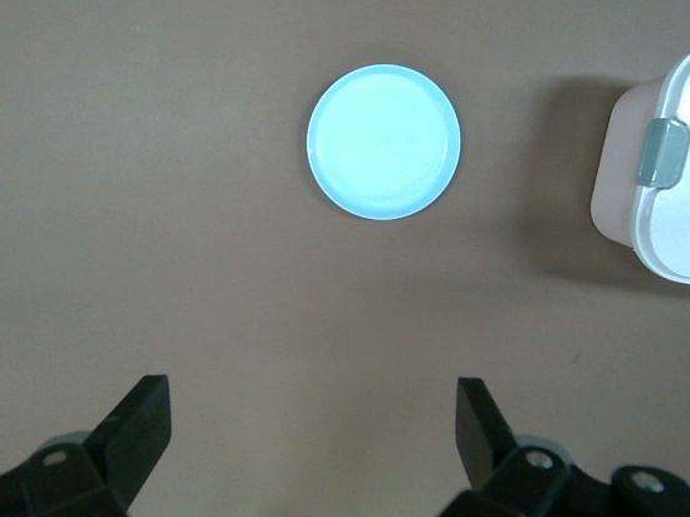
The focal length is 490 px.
[INFO] the blue plate located at (382, 138) camera depth: 60.2cm.
[INFO] the blue plate located at (382, 138) width (real): 18.5cm.
